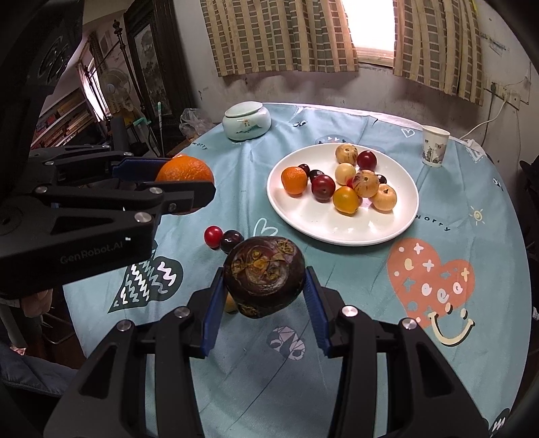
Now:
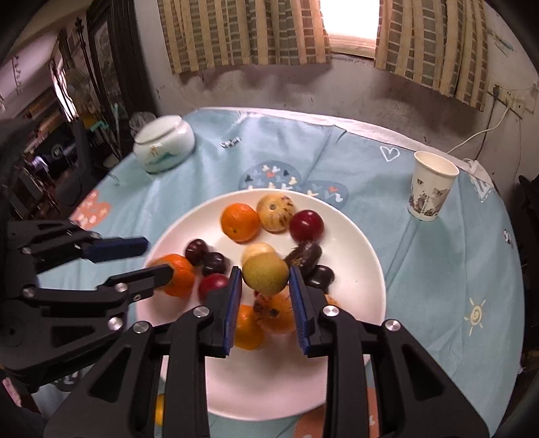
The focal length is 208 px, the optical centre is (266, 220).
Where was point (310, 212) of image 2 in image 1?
[368, 152]
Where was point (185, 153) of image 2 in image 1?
[266, 128]
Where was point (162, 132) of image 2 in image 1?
[251, 110]
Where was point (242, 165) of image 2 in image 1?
[313, 136]
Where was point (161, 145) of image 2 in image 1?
[251, 119]
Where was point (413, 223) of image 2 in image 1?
[426, 167]
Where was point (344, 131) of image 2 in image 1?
[376, 119]
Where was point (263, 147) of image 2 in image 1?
[323, 127]
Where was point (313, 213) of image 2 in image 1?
[370, 152]
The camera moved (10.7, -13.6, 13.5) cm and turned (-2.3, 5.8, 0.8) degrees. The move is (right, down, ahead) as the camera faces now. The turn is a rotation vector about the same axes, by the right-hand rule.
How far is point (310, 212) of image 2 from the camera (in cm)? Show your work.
Same point in image 1: (368, 152)
Lens distortion: too large to triangulate
Estimated depth: about 21.9 cm
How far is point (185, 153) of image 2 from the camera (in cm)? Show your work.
Same point in image 1: (266, 128)
Lens distortion: too large to triangulate
Estimated depth: about 38.1 cm
